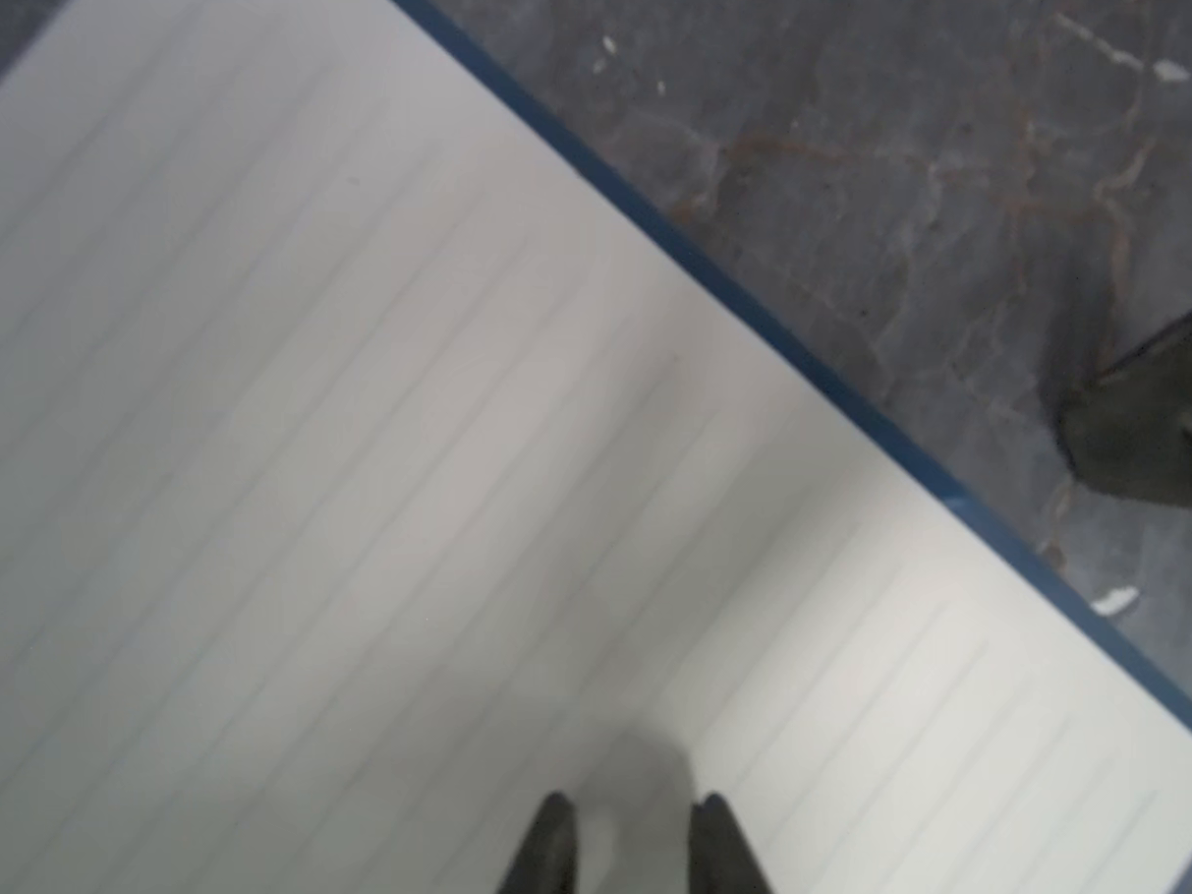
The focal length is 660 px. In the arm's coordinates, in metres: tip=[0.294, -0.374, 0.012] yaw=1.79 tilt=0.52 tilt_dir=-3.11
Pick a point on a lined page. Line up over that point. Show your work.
Lined page: at (272, 506)
Where the gripper would land: (633, 799)
Error right in the image ≈ -0.053 m
Error up in the image ≈ 0.043 m
Image right, in the arm's axes = (cos(yaw), sin(yaw)) = (cos(1.79), sin(1.79)) = (-0.217, 0.976)
Image up, in the arm's axes = (-sin(yaw), cos(yaw)) = (-0.976, -0.217)
Move = error right · image right + error up · image up = -0.053 · (-0.217, 0.976) + 0.043 · (-0.976, -0.217) = (-0.030, -0.061) m
Goal = tip + move = (0.294, -0.374) + (-0.030, -0.061) = (0.264, -0.435) m
Length of the move = √((-0.030)² + (-0.061)²) = 0.068 m
Lined up already (within 0.02 m)? 0.068 ≥ 0.02, so no
